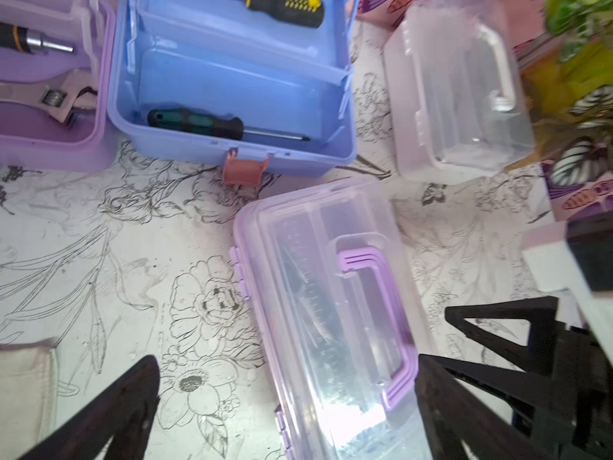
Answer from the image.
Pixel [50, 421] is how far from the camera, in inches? 8.7 in or so.
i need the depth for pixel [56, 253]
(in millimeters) It's roughly 243 mm from the lens.
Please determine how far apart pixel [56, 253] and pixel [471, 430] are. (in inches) Somewhere around 13.5 in.
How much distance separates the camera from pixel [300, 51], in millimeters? Estimated at 311 mm.
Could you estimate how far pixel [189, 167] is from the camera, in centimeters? Roughly 31.0 cm from the viewpoint.
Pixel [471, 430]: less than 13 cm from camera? yes
